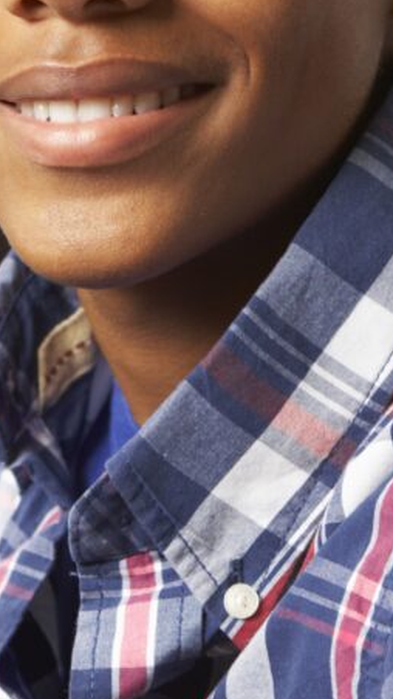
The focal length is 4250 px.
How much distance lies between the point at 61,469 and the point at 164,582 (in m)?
0.25

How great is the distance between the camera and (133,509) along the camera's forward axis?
1.59 meters

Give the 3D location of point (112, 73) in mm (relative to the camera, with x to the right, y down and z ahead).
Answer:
(-31, -100, 1536)

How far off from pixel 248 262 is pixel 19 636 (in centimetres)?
18

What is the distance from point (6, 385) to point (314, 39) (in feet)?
1.20

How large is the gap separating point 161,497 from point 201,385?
44 mm

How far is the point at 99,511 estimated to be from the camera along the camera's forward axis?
5.26 feet

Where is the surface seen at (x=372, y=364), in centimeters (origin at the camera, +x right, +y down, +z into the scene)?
(6, 1, 156)

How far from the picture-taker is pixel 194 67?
4.99ft

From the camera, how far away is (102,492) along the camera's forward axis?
1594 mm

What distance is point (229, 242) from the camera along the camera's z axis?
1635 mm

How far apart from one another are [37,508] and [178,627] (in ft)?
0.87

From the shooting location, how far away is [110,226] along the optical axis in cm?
156

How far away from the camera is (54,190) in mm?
1602

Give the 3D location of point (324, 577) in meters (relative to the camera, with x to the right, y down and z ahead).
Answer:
(0.04, 0.08, 1.49)

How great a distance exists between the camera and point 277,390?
1.59 m

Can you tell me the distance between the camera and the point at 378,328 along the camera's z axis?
157 centimetres

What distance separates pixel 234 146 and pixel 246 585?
6.3 inches
